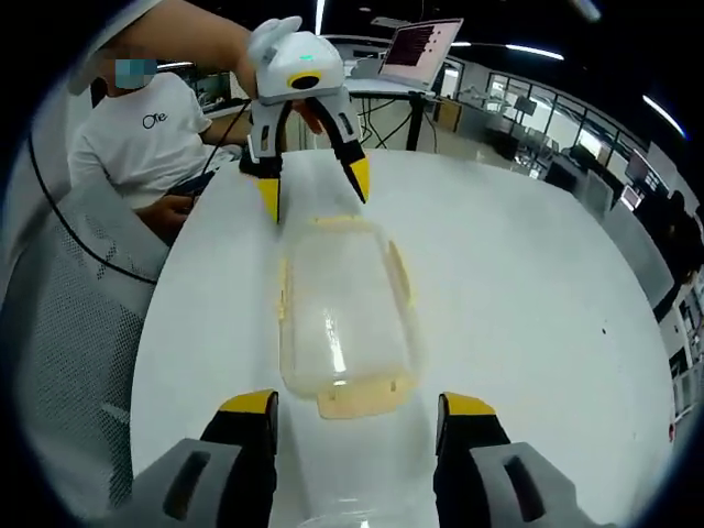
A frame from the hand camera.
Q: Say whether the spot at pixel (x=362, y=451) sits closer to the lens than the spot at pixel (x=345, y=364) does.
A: yes
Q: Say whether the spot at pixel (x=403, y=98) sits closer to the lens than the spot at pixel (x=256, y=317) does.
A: no
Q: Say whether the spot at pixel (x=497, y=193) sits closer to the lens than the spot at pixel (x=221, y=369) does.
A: no
